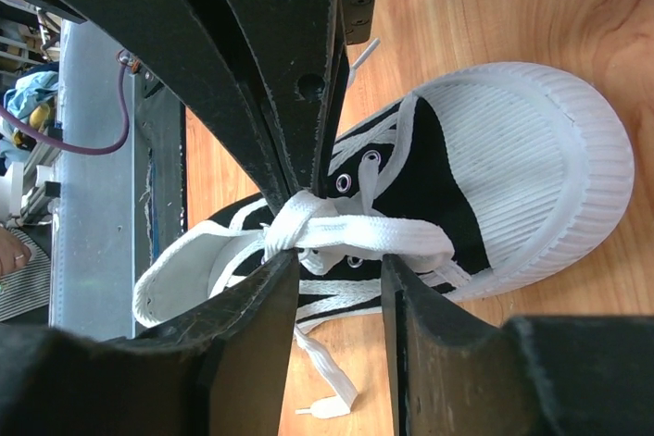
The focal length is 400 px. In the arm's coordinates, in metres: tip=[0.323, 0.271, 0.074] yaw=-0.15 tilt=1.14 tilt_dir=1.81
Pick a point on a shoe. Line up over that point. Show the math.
Shoe: pixel (482, 174)
Spot straight below the gripper: (357, 259)
Gap right in the picture ≈ 0.049 m
Gap up in the picture ≈ 0.029 m
Picture right, in the arm's axes = (cos(yaw), sin(yaw)) = (cos(-0.15), sin(-0.15)) = (0.989, -0.149)
Picture up, in the arm's axes = (-sin(yaw), cos(yaw)) = (0.149, 0.989)
Move = gap right · picture right + gap up · picture up = 0.049 · (0.989, -0.149) + 0.029 · (0.149, 0.989) = (0.053, 0.021) m
New position = tip + move = (0.323, 0.271) + (0.053, 0.021) = (0.376, 0.292) m
Distance to move = √(0.053² + 0.021²) = 0.057 m
Lined up to begin with (within 0.02 m)? 0.057 ≥ 0.02, so no
